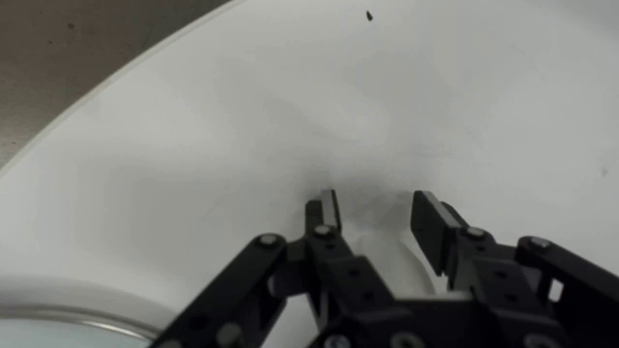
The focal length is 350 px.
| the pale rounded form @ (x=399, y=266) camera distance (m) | 0.187 |
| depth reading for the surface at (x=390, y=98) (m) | 0.164 |
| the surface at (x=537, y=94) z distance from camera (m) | 0.172 |
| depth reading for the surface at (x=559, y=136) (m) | 0.179 |
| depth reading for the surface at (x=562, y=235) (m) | 0.195 |
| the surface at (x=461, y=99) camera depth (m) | 0.168 |
